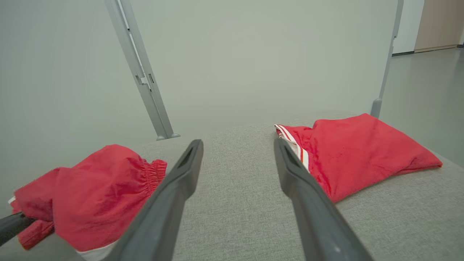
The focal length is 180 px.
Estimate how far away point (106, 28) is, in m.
0.597
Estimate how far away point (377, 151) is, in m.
0.267
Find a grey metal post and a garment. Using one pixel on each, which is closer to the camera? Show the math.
Grey metal post: pixel (129, 45), depth: about 62.6 cm
Garment: pixel (89, 197), depth: about 18.8 cm
Compare the depths: 18.8 < 62.6
Closer: garment
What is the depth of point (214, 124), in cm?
78.4
